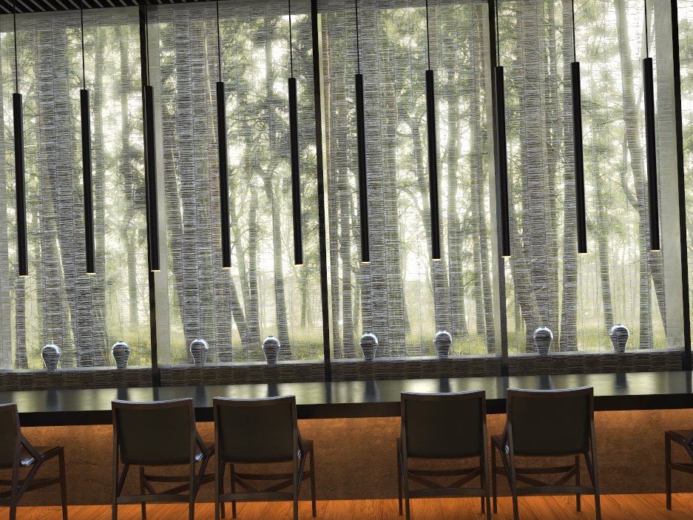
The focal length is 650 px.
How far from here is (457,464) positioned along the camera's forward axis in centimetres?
425

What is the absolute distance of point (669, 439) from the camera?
3.84 meters

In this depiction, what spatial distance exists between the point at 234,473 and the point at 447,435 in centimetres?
138

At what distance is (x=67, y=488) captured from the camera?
442 cm

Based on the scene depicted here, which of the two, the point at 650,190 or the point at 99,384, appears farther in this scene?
the point at 99,384

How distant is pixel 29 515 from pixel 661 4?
6.21 metres

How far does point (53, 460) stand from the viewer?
444cm

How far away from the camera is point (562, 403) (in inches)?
136

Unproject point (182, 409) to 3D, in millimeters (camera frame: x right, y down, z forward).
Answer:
(-913, 831, 3617)

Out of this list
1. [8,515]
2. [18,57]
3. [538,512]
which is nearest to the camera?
[538,512]

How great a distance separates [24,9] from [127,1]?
916mm

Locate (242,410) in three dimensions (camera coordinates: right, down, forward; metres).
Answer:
(-0.57, 0.83, 3.57)

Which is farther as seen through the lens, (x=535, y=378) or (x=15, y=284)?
(x=15, y=284)

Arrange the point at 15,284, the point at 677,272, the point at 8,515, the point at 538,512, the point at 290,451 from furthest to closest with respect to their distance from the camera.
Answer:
1. the point at 15,284
2. the point at 677,272
3. the point at 8,515
4. the point at 538,512
5. the point at 290,451

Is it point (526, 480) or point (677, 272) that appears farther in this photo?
point (677, 272)

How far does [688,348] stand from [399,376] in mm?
2400

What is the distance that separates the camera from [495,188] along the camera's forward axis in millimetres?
5523

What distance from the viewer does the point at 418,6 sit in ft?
19.6

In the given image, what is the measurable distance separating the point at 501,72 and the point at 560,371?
2.56 meters

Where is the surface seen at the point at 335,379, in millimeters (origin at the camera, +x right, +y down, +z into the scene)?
(-96, 1027, 5601)

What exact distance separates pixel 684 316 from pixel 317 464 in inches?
130

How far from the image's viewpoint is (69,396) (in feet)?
15.6

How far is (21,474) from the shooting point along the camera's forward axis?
445cm
